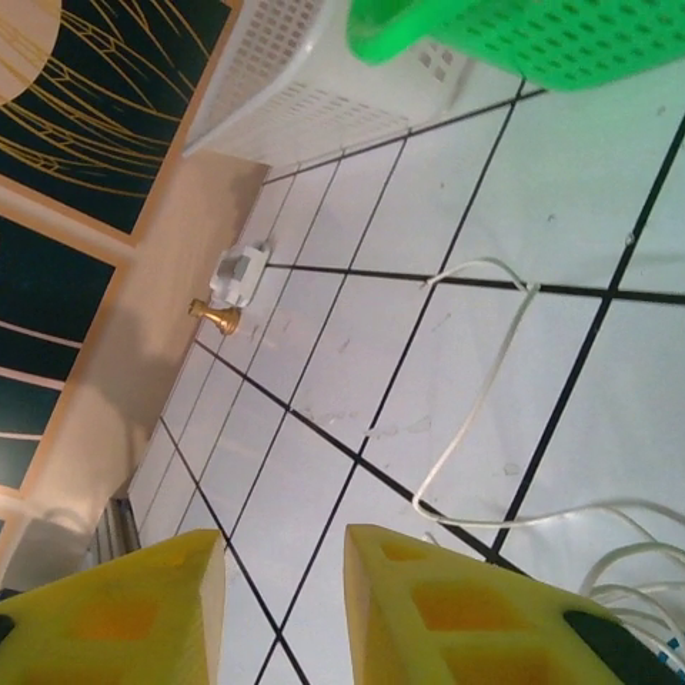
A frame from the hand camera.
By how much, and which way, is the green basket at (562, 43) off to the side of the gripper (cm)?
right: 10.3 cm
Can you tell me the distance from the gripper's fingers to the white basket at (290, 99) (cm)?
29.2 cm
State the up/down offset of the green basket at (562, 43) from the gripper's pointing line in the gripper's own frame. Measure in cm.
up: 8.1 cm
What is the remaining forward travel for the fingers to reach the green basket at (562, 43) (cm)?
16.1 cm
